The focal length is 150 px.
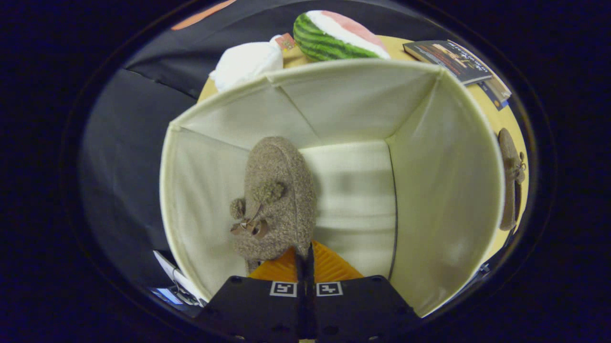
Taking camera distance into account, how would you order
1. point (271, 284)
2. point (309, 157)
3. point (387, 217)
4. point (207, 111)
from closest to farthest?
1. point (271, 284)
2. point (207, 111)
3. point (387, 217)
4. point (309, 157)

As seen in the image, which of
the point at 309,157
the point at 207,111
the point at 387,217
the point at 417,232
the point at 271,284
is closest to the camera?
the point at 271,284

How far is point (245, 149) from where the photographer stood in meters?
0.178

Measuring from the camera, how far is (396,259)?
157 mm

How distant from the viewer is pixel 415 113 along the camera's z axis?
3.92 inches

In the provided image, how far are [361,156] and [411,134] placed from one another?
0.281 ft

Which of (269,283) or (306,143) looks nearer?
(269,283)

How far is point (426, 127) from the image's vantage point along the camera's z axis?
0.091 metres

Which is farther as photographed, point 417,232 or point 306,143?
point 306,143

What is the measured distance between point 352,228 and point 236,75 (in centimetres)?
32.5

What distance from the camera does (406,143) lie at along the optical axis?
13.6 centimetres

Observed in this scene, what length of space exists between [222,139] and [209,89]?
42.7 cm

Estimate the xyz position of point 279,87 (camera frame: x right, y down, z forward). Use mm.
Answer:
(-17, -57, 74)

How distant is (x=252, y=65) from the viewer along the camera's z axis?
17.6 centimetres

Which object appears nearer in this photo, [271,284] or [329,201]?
[271,284]

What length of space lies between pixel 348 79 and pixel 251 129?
98mm

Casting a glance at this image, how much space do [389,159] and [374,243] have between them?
13.3 cm

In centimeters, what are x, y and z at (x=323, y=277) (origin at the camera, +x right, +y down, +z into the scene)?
(0.9, 7.4, 7.4)

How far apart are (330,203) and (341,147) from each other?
0.290ft

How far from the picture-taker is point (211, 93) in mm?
338

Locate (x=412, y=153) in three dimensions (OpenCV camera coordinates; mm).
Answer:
(102, -24, 128)

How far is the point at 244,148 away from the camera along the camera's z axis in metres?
0.176

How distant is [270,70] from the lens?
0.200 m
